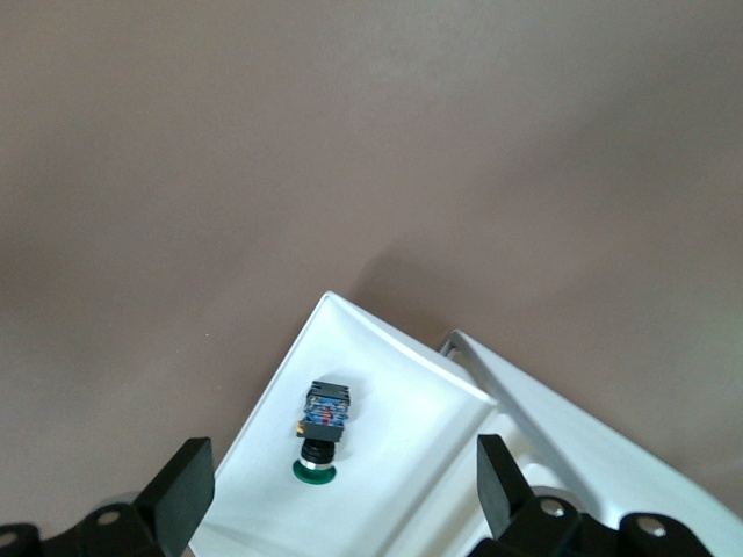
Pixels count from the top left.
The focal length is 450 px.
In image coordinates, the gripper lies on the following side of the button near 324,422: right.
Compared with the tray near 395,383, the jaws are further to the left in the image.
